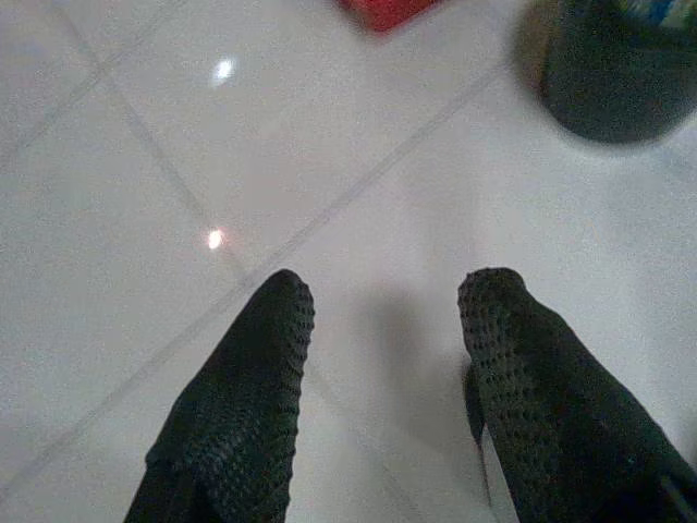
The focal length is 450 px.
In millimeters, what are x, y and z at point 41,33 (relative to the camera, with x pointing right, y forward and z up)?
(-618, 880, 453)

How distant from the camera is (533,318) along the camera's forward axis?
7.5 cm

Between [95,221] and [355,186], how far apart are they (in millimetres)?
487

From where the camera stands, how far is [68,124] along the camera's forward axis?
844 mm

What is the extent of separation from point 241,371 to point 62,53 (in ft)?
3.48

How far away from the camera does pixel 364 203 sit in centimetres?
68.5

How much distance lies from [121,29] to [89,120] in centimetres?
18.9

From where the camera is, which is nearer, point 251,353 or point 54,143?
point 251,353

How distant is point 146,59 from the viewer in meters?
0.84

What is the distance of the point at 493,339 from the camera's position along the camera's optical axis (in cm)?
8.2

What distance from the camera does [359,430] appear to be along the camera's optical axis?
0.60 metres

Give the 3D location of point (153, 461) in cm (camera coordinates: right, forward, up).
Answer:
(-2.7, 6.0, -2.7)

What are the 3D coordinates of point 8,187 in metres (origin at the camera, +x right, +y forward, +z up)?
(-0.660, 0.847, 0.139)

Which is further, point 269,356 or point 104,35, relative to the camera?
point 104,35

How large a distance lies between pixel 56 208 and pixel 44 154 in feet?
0.37

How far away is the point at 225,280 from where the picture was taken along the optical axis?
68.5cm

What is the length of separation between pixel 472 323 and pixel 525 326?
2.0cm

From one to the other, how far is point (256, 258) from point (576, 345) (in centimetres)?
64.4

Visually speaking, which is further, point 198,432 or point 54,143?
point 54,143

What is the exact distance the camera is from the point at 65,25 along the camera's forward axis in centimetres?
87.5

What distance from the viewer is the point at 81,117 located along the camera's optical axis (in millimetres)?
842
